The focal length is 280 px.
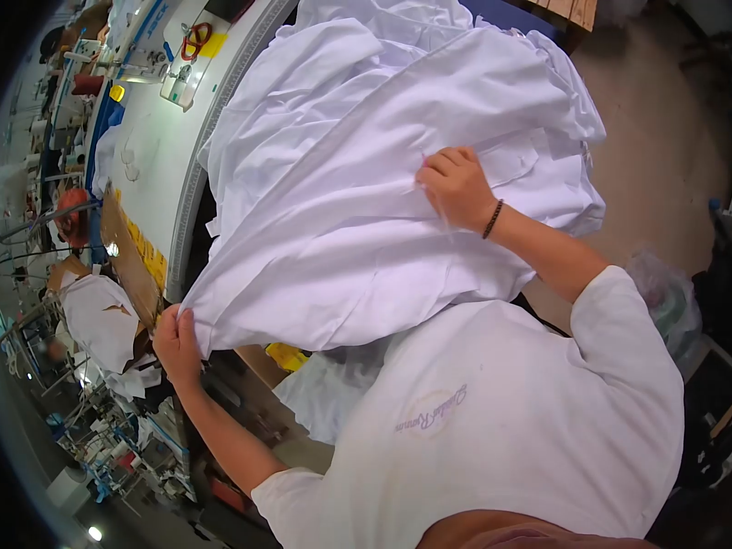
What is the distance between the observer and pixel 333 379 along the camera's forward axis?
827 mm

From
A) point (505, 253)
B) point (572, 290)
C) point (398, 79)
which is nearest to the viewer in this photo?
point (572, 290)

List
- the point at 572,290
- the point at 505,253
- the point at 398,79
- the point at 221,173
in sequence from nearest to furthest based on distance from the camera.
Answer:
the point at 572,290, the point at 398,79, the point at 505,253, the point at 221,173

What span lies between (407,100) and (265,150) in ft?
0.737

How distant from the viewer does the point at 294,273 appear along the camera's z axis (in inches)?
12.84

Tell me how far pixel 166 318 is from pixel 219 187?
27.6 cm

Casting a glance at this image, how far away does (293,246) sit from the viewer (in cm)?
32.0

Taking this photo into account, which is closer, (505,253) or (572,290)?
(572,290)

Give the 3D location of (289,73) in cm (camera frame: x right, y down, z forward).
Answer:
(-12.9, -30.9, 34.4)

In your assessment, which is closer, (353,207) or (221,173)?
(353,207)

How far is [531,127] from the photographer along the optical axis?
32.5 centimetres

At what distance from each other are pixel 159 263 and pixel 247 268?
0.550 meters

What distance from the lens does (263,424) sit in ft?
6.067

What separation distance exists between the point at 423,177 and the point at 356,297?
6.53 inches

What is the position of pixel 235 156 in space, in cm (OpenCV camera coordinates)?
(-23.0, -20.0, 41.8)

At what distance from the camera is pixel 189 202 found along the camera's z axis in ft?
1.798

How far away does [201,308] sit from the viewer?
0.308m

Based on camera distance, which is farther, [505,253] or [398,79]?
[505,253]

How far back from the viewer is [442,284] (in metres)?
0.344

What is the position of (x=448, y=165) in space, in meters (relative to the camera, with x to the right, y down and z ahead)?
(0.092, -0.126, 0.296)

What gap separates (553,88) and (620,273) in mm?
281

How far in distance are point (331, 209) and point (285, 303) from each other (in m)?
0.124

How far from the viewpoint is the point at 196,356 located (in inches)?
11.71
